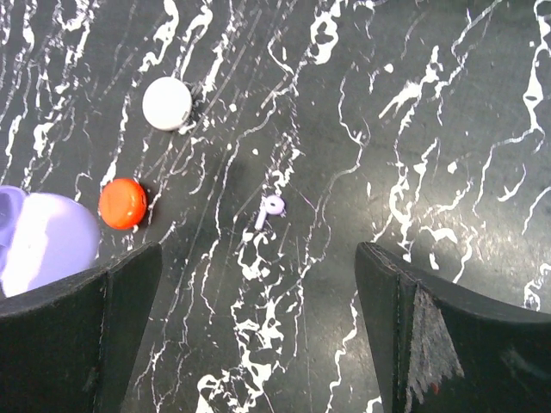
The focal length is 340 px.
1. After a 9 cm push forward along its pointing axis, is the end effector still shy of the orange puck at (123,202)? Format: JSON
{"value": true}
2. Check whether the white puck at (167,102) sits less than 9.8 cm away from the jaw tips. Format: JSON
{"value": false}
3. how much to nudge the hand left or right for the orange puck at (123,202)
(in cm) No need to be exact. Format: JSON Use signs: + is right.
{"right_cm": -13}
